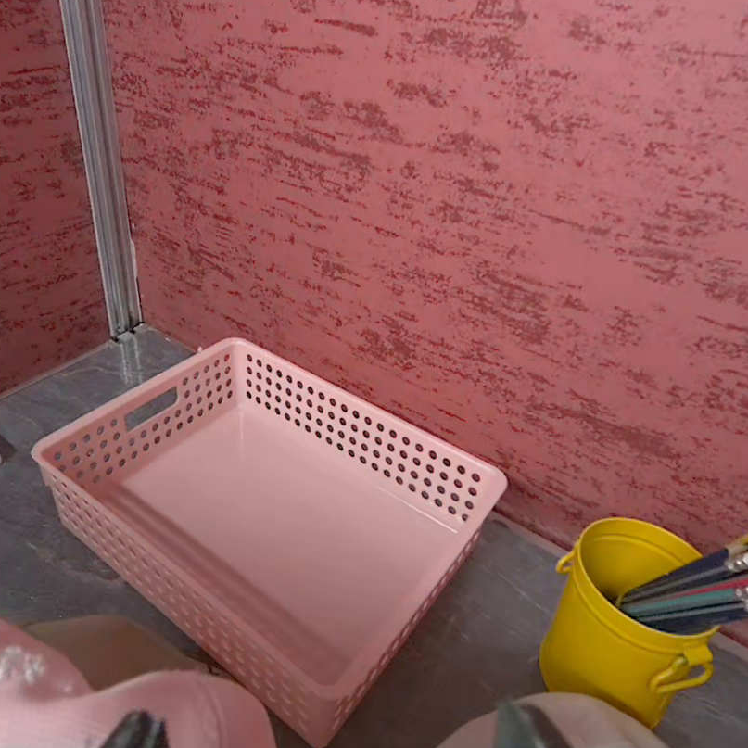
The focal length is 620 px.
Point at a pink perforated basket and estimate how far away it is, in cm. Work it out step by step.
Pixel: (270, 504)
Edge pixels: (167, 613), (338, 387)
Apparent size = sqrt((338 - 167)**2 + (613 - 387)**2) = 283 px
Real size ~ 26.2 cm
Depth = focal length * real size / apparent size = 620 * 26.2 / 283 = 57.4 cm
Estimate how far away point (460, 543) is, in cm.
47.9
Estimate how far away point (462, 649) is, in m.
0.50
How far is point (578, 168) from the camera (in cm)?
46.4
